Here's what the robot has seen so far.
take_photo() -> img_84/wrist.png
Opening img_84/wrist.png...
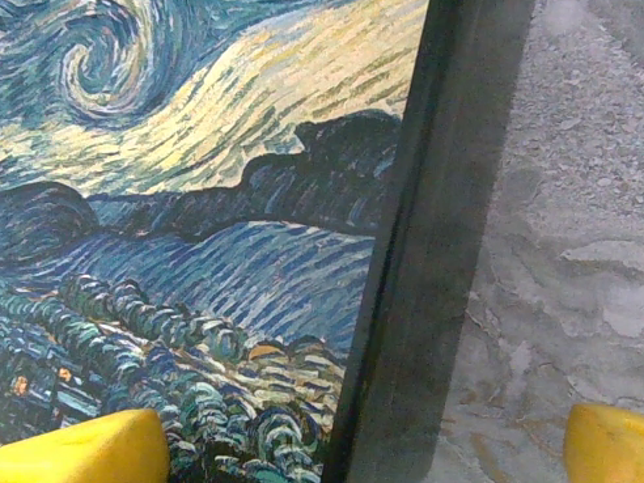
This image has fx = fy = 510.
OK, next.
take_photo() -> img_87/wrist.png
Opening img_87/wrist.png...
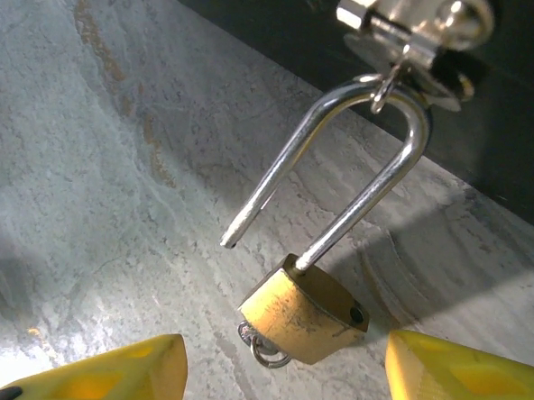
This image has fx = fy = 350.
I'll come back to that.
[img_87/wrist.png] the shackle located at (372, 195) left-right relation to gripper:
right
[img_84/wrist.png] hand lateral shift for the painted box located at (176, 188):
left 3.6 centimetres
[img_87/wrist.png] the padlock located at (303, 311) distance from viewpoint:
9.5 centimetres
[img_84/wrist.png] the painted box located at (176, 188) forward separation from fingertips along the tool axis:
2.4 centimetres
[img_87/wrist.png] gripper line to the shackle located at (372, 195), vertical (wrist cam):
up 4.4 centimetres
